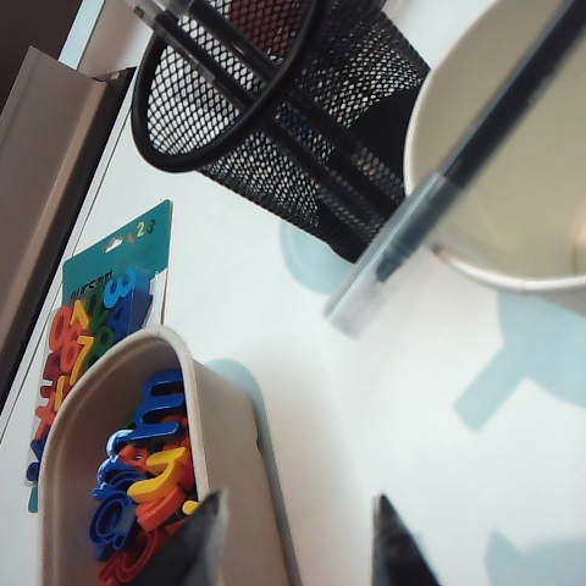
The number card at (104, 307) lies roughly 292 millimeters from the fingertips.
